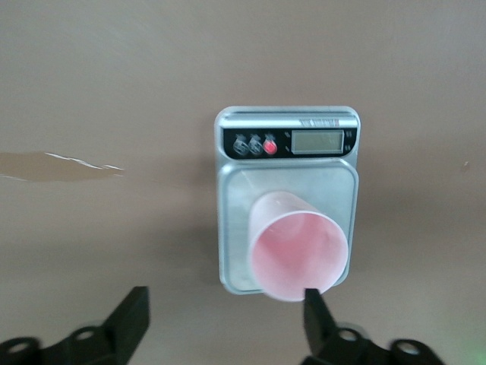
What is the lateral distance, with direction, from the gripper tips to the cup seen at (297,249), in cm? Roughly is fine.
right: 6 cm
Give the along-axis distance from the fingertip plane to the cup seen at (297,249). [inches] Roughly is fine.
6 in
